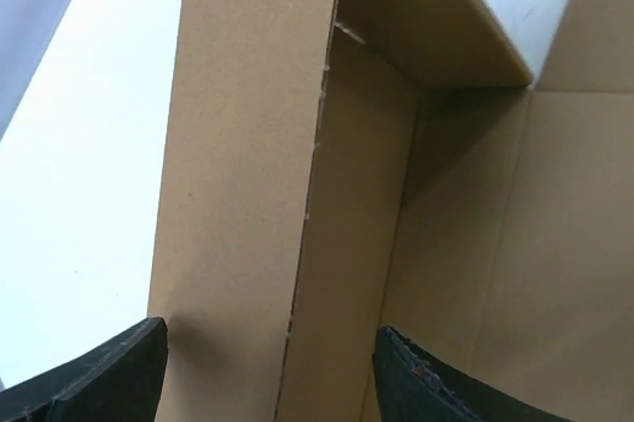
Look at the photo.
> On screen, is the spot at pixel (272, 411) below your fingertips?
Yes
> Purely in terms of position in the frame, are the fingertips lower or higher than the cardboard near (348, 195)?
Lower
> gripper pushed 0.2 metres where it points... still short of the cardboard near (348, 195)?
No
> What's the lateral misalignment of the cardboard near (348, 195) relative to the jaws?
Right 0.036 metres
